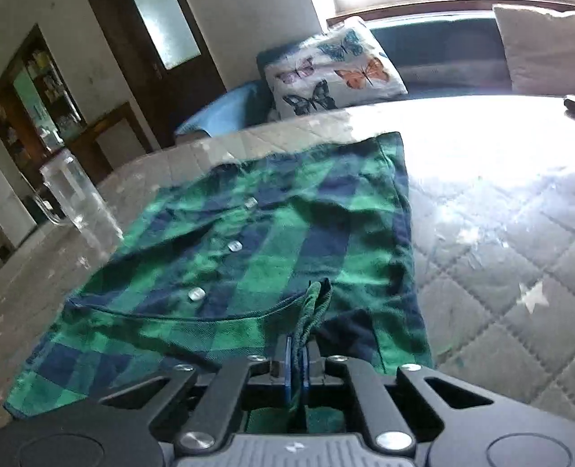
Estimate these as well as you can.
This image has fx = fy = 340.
Q1. Find the real distance, not the image one, between the shirt at (277, 242) and the spot at pixel (539, 240). Answer in cm.
A1. About 21.7 cm.

Q2. Looking at this photo, would you say the shirt at (277, 242) is nearer to the camera than the spot at pixel (115, 92)?
A2. Yes.

Q3. what is distance of the spot at pixel (439, 297) to the camera
Answer in cm.
A3. About 19.1 cm.

Q4. Give me the range from the camera to the spot at pixel (539, 240). Answer in cm.
A4. About 19.2 cm.

Q5. How far into the scene is the spot at pixel (173, 343), counting from the camera in cm?
A5. About 22.1 cm.

Q6. Give the depth of the spot at pixel (240, 60) relative to the camera. Answer in cm.
A6. About 196.4 cm.

Q7. How much is the distance from the spot at pixel (115, 92) to the spot at pixel (492, 410) in cm?
A7. About 309.7 cm.

Q8. How far do you reckon the spot at pixel (28, 149) is from the spot at pixel (173, 343) in cm?
A8. About 499.5 cm.

